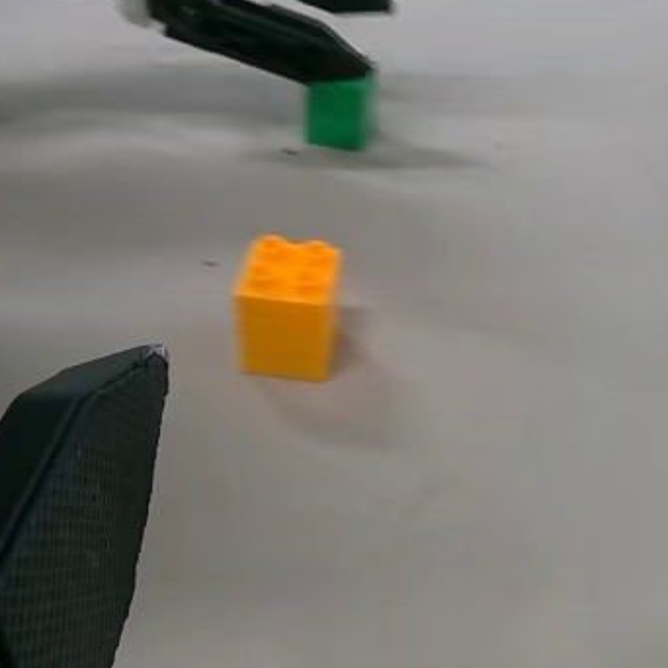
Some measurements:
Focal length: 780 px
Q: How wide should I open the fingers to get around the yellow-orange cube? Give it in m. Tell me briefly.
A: That'd be about 0.032 metres.
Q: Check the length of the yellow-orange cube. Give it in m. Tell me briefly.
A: My estimate is 0.046 metres.
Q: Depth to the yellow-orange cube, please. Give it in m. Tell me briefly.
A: 0.242 metres from the camera.
